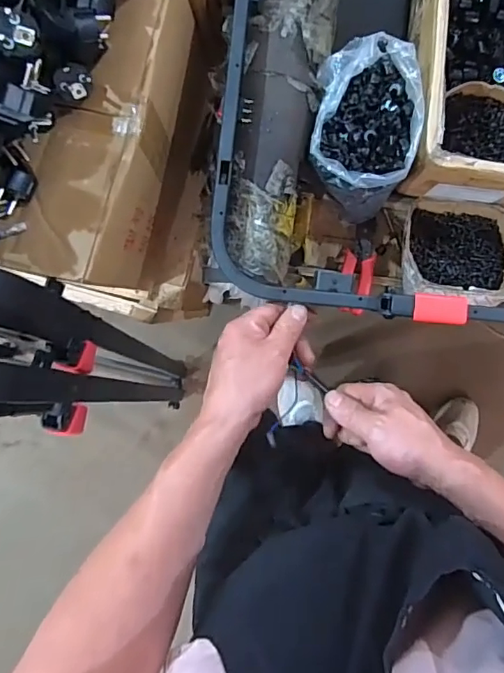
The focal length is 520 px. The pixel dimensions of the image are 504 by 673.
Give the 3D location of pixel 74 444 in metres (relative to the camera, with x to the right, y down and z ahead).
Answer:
(-0.460, 0.264, 1.534)

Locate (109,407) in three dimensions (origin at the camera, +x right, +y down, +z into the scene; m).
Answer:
(-0.365, 0.165, 1.479)

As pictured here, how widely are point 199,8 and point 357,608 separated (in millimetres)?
604

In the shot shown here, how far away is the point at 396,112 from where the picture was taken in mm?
551

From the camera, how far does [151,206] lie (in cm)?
61.8

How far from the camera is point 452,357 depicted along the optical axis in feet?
4.540

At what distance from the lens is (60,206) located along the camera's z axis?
0.514 meters

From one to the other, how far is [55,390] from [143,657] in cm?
24.6

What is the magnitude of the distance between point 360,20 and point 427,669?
2.814 ft

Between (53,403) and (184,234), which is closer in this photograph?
(53,403)

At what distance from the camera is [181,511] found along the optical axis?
0.471m

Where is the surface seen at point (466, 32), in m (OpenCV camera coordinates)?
(0.309, -0.440, 0.650)

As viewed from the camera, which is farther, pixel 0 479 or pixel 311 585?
pixel 0 479

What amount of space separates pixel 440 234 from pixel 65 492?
4.182 feet

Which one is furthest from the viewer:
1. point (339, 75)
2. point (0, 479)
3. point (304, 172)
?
point (0, 479)

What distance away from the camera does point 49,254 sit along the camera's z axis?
0.515m

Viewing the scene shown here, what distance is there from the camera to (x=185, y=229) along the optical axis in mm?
751

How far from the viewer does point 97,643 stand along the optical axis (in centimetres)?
42.8

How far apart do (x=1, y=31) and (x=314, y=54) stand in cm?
33.1

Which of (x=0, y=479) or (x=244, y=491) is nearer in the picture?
(x=244, y=491)

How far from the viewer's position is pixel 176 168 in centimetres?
72.9

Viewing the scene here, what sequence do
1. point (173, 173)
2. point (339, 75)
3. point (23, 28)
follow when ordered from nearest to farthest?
1. point (23, 28)
2. point (339, 75)
3. point (173, 173)

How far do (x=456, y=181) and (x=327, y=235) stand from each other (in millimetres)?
242
